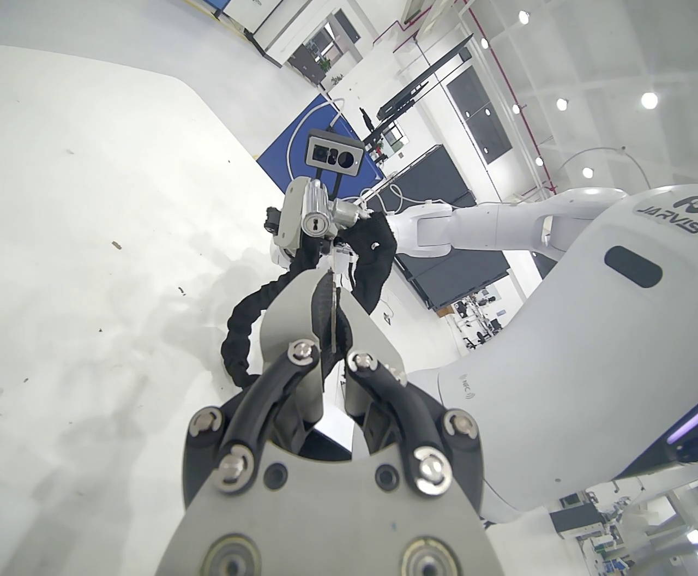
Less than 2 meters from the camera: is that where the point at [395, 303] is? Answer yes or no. No.
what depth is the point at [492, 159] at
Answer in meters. Depth: 5.186 meters.
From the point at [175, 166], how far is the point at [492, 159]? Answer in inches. Somewhere around 252.7 inches.
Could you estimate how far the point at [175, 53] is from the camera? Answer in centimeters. I'd say 206.1 centimeters.
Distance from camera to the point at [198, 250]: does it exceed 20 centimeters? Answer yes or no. Yes.
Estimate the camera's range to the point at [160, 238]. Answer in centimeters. 32.9 centimeters.
